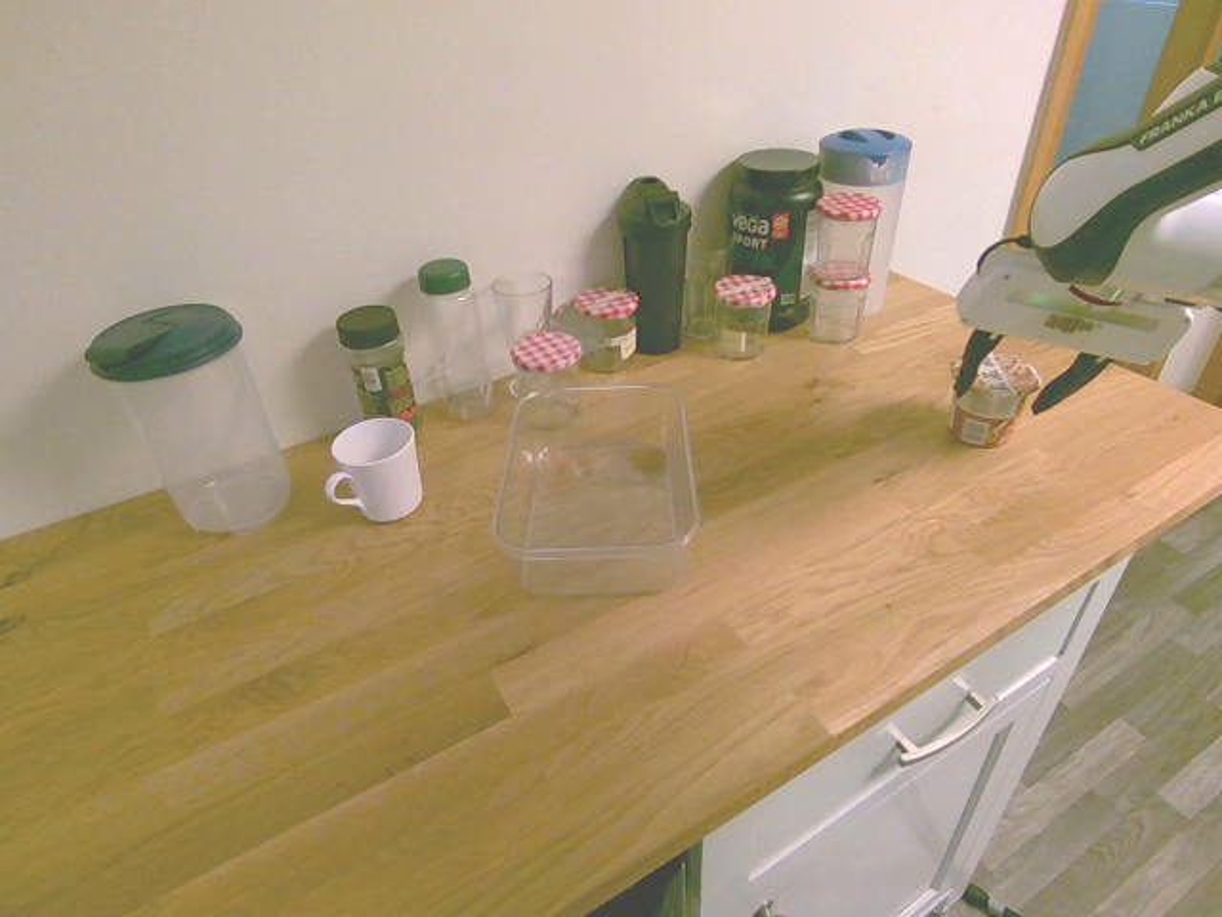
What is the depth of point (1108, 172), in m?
0.496
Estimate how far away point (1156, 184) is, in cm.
46.0
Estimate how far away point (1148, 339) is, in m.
0.699
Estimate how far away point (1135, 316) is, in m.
0.686
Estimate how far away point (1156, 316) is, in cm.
68.3
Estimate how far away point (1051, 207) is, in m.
0.535
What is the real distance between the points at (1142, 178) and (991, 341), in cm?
28.0
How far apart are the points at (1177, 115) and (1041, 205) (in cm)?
10.0
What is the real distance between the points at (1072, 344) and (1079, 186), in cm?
25.0
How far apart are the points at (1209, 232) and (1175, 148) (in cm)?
8.6
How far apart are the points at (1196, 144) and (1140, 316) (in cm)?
29.1
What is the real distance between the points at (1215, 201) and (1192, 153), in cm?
8.6
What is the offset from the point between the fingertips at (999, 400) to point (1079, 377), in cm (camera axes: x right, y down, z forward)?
5.2, -1.9, -5.6
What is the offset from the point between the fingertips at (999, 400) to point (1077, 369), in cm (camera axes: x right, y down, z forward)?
4.6, -2.6, -6.2
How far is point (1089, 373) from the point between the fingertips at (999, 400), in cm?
8.7
